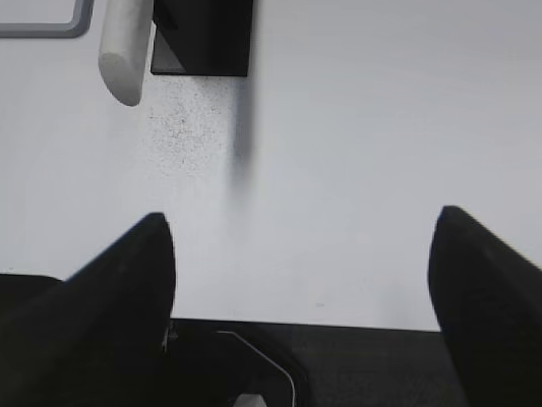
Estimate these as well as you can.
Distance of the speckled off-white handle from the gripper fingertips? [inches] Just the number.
7.0
